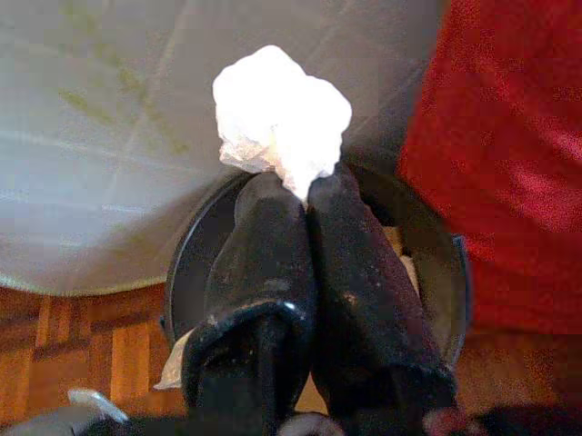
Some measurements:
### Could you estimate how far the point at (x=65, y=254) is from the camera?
20.4 inches

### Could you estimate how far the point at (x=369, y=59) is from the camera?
12.1 inches

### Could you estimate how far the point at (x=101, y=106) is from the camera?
11.8 inches

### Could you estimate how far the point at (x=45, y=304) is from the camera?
27.2 inches

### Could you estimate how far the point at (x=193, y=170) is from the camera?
15.5 inches

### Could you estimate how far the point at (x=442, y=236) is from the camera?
13.0 inches

